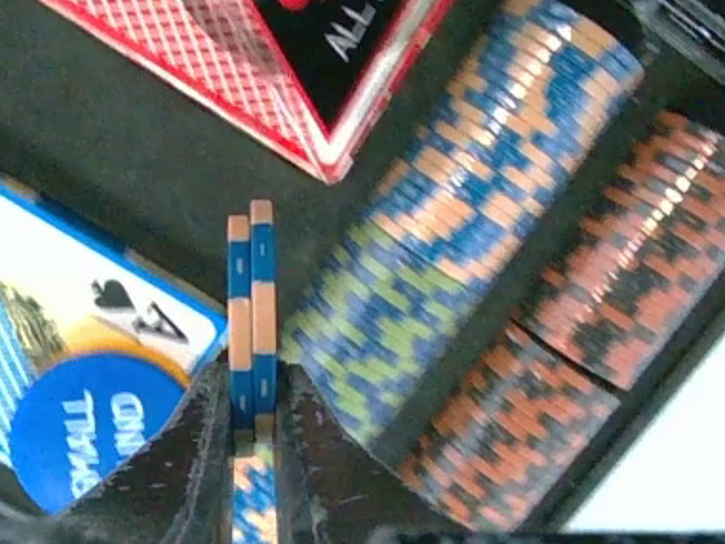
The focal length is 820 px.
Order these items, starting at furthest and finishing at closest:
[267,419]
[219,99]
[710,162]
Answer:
1. [710,162]
2. [219,99]
3. [267,419]

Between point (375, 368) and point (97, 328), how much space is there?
7.0 centimetres

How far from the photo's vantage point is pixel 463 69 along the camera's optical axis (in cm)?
20.6

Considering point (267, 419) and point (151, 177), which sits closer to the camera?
point (267, 419)

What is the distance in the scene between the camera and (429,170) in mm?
203

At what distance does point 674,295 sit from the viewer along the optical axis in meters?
0.218

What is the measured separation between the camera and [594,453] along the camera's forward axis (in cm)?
24.6

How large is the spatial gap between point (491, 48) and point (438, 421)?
0.100 metres

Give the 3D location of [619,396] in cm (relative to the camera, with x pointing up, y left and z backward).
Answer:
(-3.3, -6.7, -22.7)

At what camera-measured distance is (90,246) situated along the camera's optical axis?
0.636 ft

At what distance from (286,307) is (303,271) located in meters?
0.011

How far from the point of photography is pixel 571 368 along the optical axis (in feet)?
0.722

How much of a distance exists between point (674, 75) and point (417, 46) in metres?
0.076

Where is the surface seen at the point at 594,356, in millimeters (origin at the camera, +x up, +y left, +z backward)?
(-22, -58, -218)

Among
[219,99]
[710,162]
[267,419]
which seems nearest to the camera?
[267,419]

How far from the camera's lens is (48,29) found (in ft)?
0.612

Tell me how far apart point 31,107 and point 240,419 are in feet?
0.395

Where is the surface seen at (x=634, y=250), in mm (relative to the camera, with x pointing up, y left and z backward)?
(5, -67, -216)

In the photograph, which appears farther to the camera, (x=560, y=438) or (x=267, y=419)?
(x=560, y=438)

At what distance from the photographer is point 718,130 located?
22.6 centimetres

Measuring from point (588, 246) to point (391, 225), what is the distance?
0.054 metres

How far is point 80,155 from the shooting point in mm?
196
